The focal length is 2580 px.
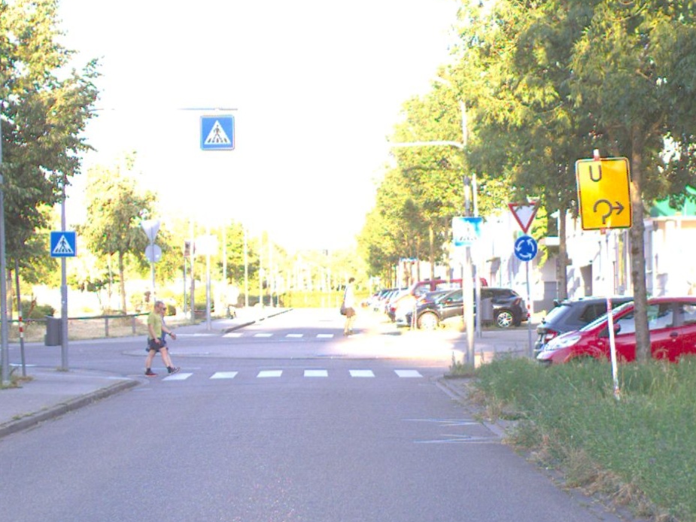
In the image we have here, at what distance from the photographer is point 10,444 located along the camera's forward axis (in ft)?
94.0

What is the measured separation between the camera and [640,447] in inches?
746

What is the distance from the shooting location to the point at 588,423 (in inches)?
901

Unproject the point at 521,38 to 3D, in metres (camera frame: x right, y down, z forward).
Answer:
(2.50, -3.18, 37.20)

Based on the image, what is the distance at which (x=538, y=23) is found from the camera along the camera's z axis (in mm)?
38262

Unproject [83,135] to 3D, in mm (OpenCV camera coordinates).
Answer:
(-4663, -2208, 45595)

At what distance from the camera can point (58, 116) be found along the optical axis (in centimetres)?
4631

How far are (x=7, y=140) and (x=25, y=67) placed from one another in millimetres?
1705

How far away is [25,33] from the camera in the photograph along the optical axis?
45.5 meters

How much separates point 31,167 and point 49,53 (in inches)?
123

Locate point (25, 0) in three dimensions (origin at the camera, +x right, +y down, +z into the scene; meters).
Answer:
(-5.65, -4.55, 45.43)

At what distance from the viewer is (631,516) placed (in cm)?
1824

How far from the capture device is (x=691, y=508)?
51.0 feet

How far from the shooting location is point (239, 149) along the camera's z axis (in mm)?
59779
